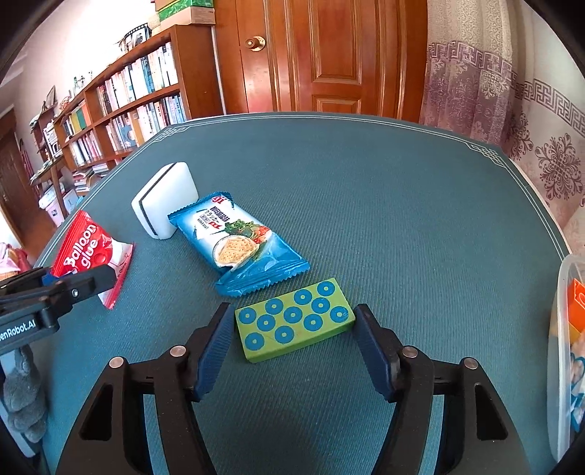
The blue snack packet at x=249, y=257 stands 23 mm high.
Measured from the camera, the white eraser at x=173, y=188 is 168 mm away.
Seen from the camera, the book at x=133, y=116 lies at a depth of 772 mm.
